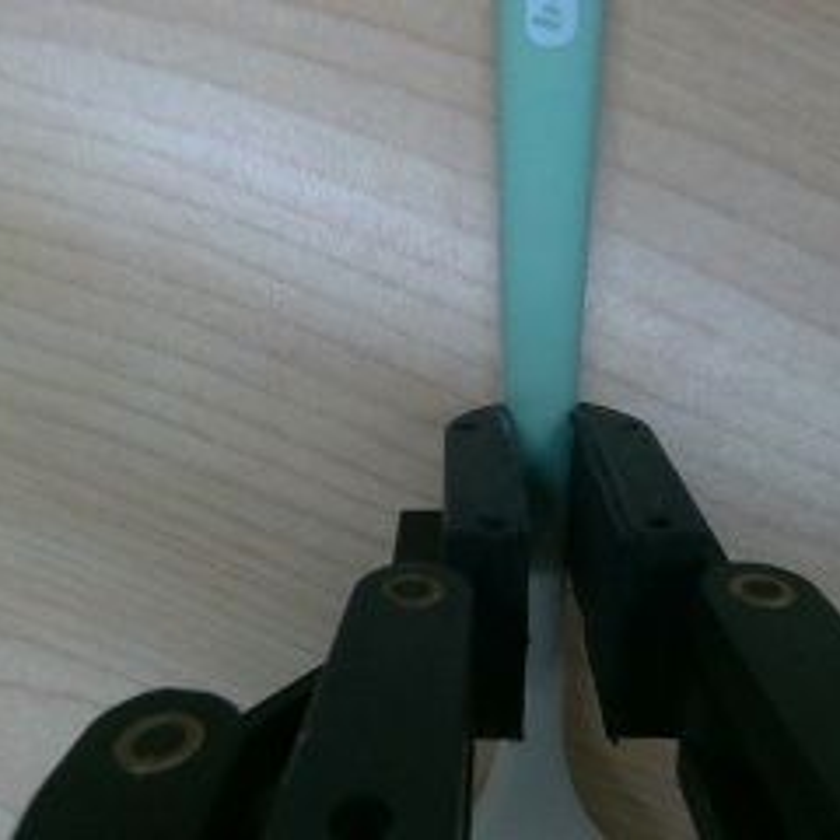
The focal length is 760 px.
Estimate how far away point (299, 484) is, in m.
0.114
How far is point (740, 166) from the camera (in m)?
0.111
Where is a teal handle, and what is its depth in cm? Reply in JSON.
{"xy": [551, 36], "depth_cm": 8.4}
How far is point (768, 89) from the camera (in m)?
0.111
